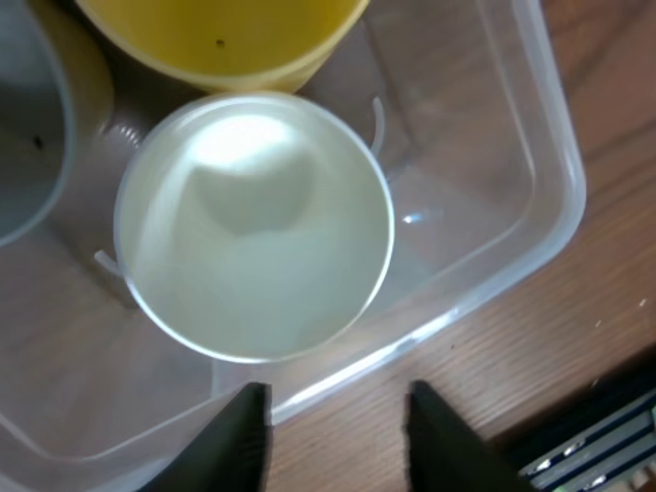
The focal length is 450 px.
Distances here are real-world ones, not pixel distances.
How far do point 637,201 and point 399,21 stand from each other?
0.547 ft

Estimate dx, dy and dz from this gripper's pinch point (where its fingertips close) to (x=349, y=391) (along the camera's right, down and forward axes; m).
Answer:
(0.013, 0.048, 0.155)

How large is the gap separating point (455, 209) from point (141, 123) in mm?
151

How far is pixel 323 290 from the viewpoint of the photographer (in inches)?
5.29

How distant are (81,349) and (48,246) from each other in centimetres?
5.3

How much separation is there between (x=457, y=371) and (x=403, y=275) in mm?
75

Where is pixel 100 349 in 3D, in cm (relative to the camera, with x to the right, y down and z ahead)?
(-11.1, 5.0, 21.4)

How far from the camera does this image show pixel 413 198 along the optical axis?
21.8 centimetres

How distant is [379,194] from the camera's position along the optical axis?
0.121 m

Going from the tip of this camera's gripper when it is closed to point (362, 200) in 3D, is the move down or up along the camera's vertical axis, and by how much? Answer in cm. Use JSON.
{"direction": "up", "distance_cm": 4.7}

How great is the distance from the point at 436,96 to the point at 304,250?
11.3cm

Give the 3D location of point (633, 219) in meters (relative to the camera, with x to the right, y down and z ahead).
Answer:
(0.172, -0.015, 0.247)

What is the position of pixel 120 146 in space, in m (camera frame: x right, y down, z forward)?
(-0.087, -0.042, 0.185)

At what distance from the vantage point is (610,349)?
10.90 inches

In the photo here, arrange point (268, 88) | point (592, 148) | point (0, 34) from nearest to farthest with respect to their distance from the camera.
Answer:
point (268, 88) → point (0, 34) → point (592, 148)

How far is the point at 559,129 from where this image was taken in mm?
219

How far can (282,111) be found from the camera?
113mm

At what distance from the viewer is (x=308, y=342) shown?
0.435 feet

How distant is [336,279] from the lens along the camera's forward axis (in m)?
0.133

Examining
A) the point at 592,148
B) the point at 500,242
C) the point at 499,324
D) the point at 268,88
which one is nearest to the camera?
the point at 268,88

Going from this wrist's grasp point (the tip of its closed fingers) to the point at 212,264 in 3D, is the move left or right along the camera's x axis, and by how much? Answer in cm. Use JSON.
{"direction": "left", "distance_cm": 3.2}

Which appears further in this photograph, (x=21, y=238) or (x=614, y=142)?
(x=614, y=142)

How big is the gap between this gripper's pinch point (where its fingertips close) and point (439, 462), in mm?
37

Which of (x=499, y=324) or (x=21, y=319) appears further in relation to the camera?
(x=499, y=324)

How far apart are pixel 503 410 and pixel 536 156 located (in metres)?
0.159

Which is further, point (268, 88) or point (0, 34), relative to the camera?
point (0, 34)

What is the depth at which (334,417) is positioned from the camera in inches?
10.03
